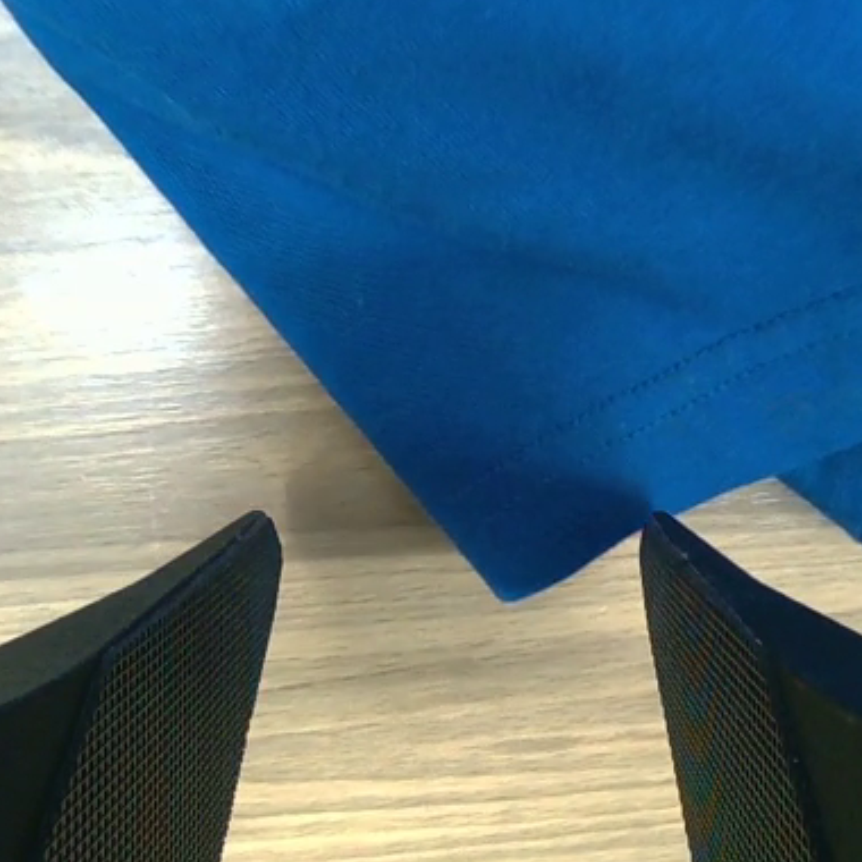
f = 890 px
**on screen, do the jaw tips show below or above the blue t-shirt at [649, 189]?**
Below

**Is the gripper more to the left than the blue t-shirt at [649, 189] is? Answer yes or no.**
Yes

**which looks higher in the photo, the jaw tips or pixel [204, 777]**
The jaw tips

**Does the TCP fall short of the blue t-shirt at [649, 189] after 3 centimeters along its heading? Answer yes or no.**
No

